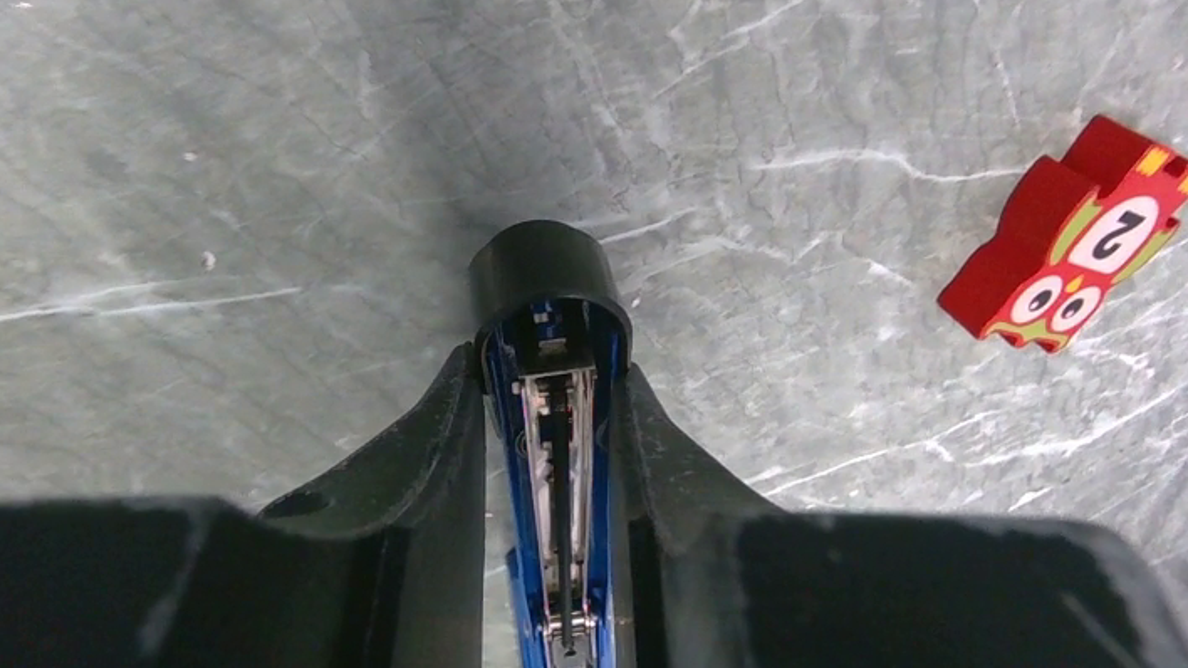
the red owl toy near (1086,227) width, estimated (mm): 66
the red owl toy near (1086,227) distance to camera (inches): 8
